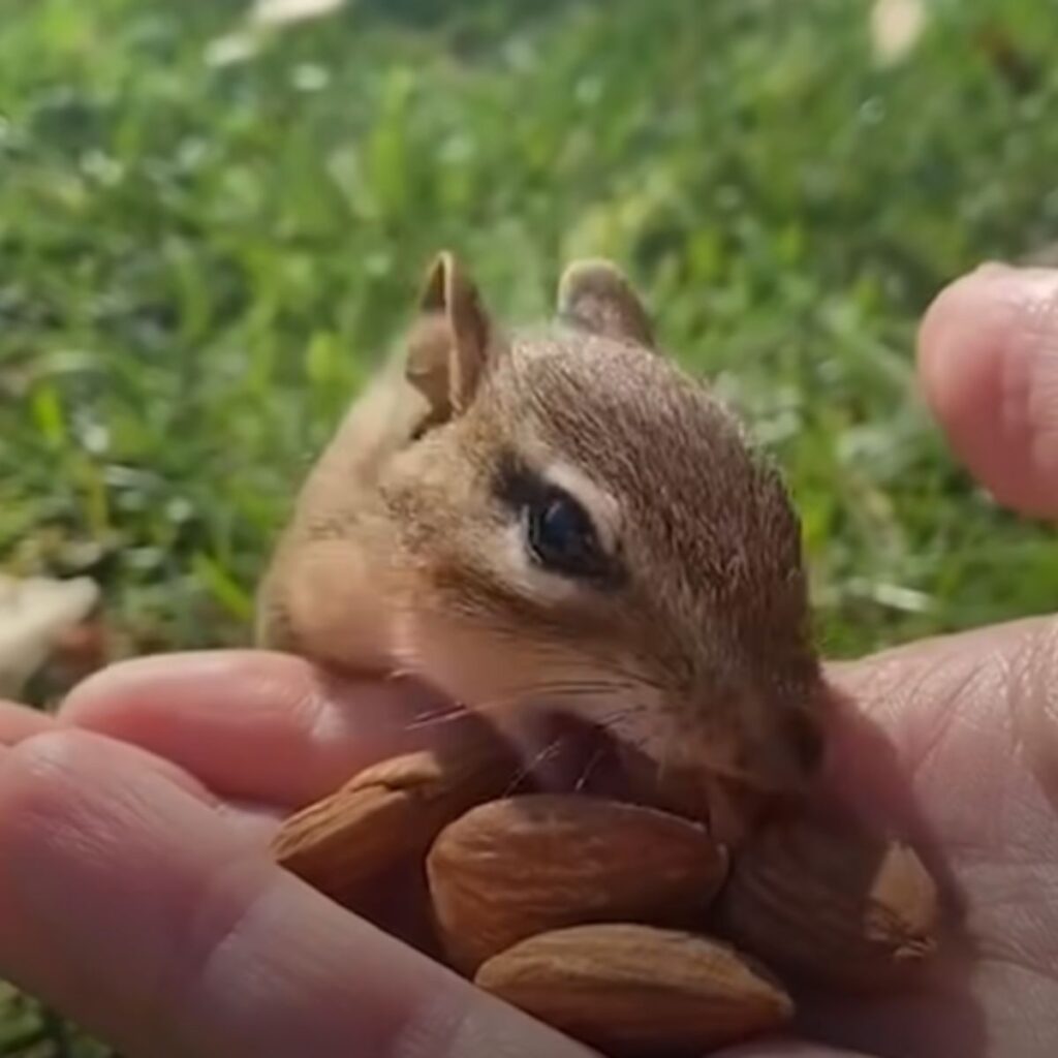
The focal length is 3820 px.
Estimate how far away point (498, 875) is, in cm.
29.7
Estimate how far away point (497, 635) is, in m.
0.301
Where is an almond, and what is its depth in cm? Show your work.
Pixel: (564, 870)
Edges: (431, 884), (724, 854)
Size in pixels = √((724 − 431)² + (884 − 854)²) = 295 px
Physical size ≈ 2.3 cm
Distance = focal length × physical size ÷ size in pixels = 3820 × 2.3 ÷ 295 = 29.8 cm
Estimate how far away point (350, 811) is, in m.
0.305
